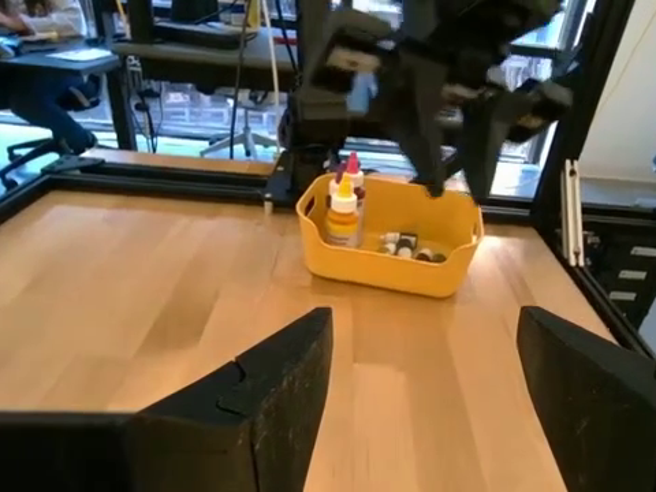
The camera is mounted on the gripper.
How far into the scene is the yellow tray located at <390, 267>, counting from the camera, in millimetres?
462 millimetres.
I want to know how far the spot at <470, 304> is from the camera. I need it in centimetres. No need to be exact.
48 centimetres.
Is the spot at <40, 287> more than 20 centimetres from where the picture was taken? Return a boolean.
True
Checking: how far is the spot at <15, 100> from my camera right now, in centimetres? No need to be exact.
221 centimetres.
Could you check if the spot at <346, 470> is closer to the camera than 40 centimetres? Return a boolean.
True
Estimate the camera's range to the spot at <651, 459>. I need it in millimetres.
55 millimetres.
